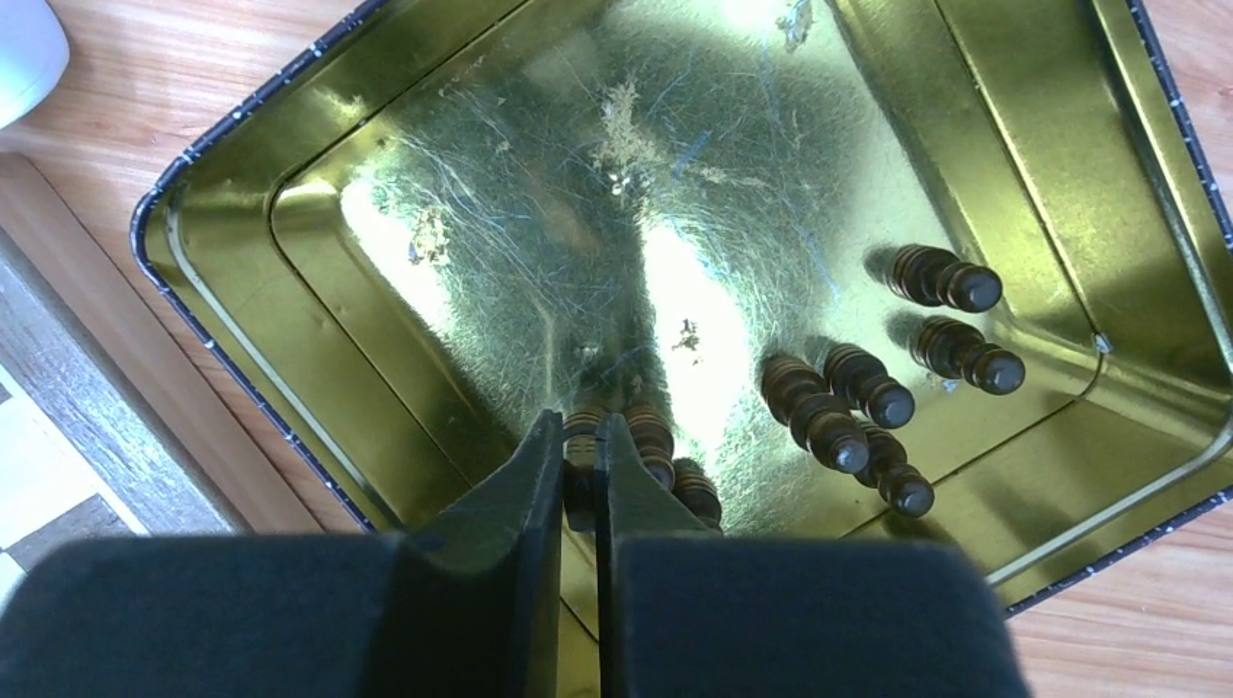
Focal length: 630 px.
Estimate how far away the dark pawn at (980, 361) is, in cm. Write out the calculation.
Physical span ~ 2.8 cm
Edges: (920, 335), (1023, 380)
Span in the image = sqrt((1023 - 920)**2 + (380 - 335)**2) = 112 px
Distance from the camera = focal length * physical span / span in the image = 630 * 2.8 / 112 = 15.8 cm
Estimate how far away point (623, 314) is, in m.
0.168
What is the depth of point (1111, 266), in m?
0.150
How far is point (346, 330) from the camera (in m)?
0.166
